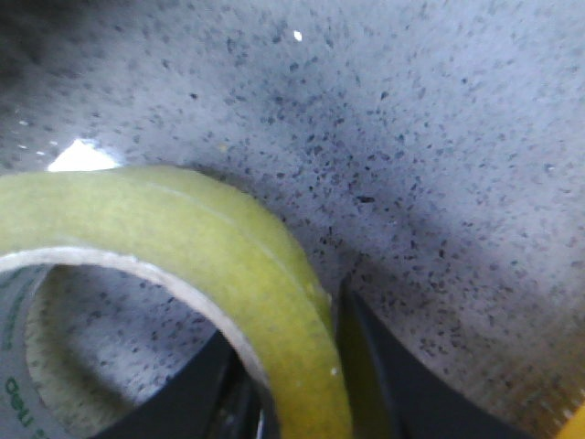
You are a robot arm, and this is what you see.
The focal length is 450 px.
From the lens, point <377, 46> is about 157 mm away.
Seen from the camera, point <463, 123> lies at a depth of 162 mm.
Depth comparison of point <308, 270> and point <191, 385>: the farther is point <308, 270>.
Of point <157, 235> and point <256, 143>, the camera is closer to point <157, 235>.
distance from point <463, 123> to point <191, 385> is roughly 132 mm
